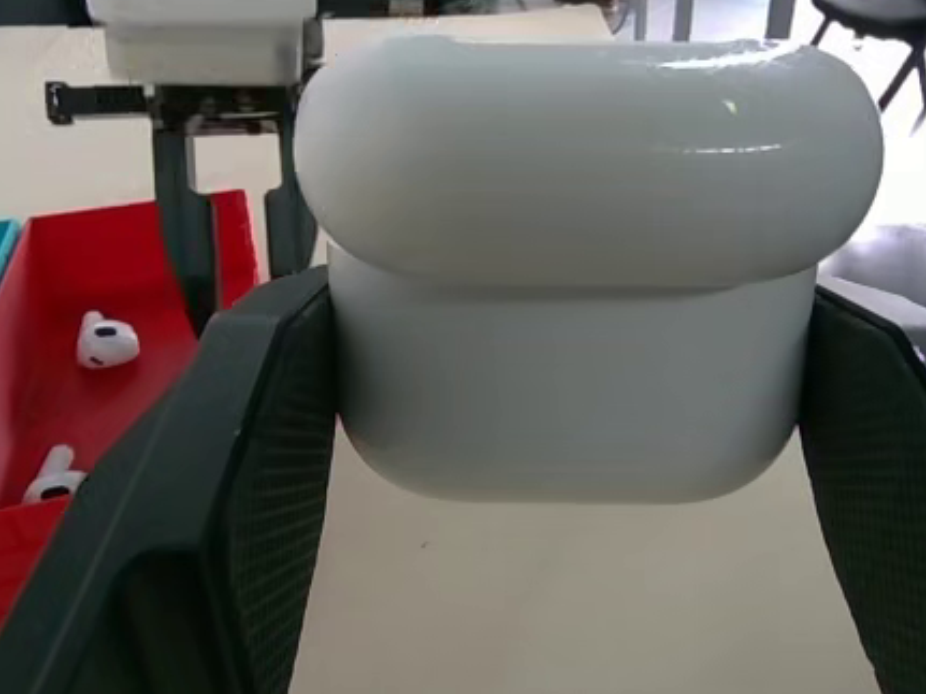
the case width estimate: 5 cm
